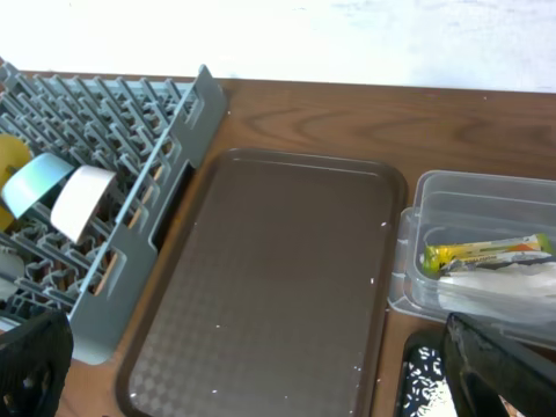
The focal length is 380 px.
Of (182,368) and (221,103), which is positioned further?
(221,103)

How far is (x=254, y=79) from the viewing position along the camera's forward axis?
710mm

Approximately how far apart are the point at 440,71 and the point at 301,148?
23.9 centimetres

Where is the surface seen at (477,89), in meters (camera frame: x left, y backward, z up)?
(-0.304, -0.592, 0.181)

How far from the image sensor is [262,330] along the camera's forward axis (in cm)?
46.2

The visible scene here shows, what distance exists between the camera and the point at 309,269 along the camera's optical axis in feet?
1.614

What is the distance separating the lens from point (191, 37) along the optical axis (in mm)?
666

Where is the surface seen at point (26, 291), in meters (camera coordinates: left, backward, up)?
(0.381, -0.540, -0.126)

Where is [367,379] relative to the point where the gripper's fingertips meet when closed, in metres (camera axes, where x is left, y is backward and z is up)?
(-0.103, -0.316, -0.149)

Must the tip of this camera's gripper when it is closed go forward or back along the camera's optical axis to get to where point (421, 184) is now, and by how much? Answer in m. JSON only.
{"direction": "forward", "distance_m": 0.320}

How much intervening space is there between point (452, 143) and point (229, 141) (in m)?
0.343

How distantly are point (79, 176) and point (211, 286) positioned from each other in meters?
0.236

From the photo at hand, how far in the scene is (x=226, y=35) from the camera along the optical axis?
642mm

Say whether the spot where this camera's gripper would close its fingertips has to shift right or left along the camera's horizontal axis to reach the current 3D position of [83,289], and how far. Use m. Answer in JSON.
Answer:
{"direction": "left", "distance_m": 0.223}

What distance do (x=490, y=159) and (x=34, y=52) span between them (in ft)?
3.150

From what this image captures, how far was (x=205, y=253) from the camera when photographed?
1.748 feet

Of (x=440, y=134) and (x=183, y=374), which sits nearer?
(x=183, y=374)

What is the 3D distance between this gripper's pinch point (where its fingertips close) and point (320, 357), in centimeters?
37.1

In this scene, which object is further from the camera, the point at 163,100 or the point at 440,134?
the point at 163,100

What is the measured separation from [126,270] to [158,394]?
16.0 centimetres

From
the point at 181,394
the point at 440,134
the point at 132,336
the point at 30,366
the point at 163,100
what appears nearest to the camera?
the point at 30,366

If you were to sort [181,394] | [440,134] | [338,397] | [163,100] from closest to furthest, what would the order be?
[338,397] → [181,394] → [440,134] → [163,100]

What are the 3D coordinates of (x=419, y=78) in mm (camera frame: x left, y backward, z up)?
(-222, -606, 205)

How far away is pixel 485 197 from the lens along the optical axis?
42.7cm

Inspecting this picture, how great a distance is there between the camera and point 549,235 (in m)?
0.449

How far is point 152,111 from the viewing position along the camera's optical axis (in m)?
0.706

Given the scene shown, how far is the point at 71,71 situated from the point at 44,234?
46.0cm
